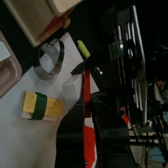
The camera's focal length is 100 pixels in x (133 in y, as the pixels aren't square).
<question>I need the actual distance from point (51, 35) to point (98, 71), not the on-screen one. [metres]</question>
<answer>It comes to 0.20m.</answer>
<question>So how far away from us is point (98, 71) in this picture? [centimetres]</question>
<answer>41cm from the camera.</answer>
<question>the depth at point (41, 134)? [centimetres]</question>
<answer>Approximately 21cm.</answer>
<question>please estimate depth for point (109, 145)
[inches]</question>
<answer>It's 3in away.</answer>
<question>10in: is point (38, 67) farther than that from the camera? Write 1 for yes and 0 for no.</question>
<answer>0</answer>
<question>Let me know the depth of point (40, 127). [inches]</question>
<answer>Estimated at 8in.</answer>
